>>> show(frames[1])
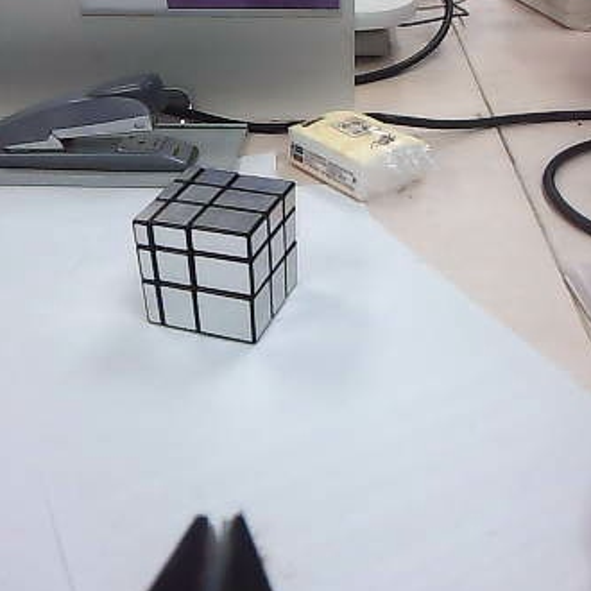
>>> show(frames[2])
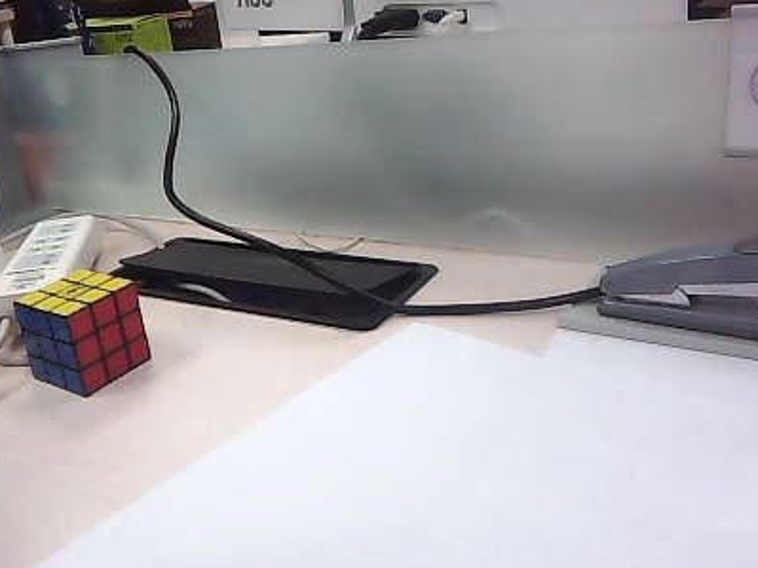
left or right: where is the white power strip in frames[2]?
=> left
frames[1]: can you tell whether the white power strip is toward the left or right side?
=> right
